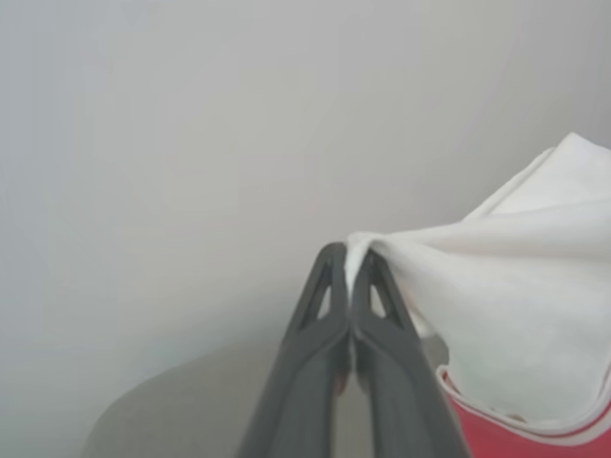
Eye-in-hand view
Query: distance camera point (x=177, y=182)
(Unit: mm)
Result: 460 mm
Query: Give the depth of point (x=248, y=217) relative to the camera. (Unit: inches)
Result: 19.8 in
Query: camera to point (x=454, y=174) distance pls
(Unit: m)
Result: 0.500 m
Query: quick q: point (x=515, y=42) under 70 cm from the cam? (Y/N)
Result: Y
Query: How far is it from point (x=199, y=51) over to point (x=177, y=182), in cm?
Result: 13.8 cm
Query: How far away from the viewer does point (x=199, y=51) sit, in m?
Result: 0.368 m
